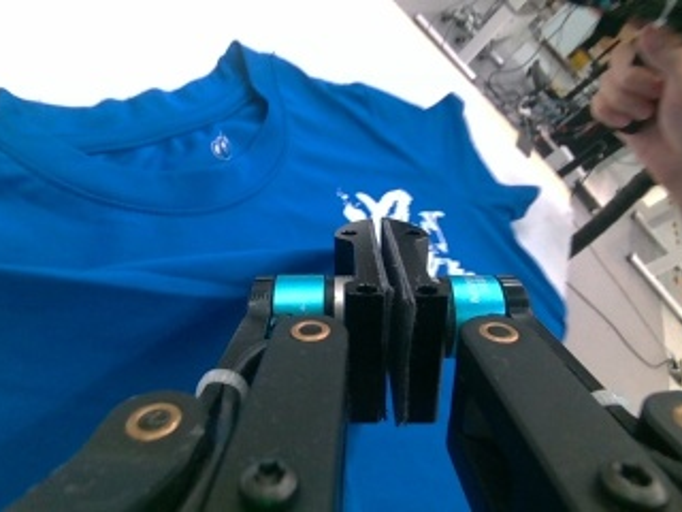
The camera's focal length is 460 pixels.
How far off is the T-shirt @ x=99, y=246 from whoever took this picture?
I'd say 14.7 cm.
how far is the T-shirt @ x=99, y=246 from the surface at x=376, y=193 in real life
About 15.3 cm apart.
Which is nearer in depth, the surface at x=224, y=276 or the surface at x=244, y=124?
The surface at x=224, y=276 is nearer the lens.
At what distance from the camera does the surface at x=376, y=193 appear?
That's 26.0 cm.
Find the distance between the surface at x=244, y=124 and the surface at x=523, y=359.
Estimated: 18.3 cm.
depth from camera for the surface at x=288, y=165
22.5 cm.
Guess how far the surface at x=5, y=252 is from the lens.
13.0 cm or so.
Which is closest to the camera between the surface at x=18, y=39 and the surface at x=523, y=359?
Pretty sure it's the surface at x=523, y=359.
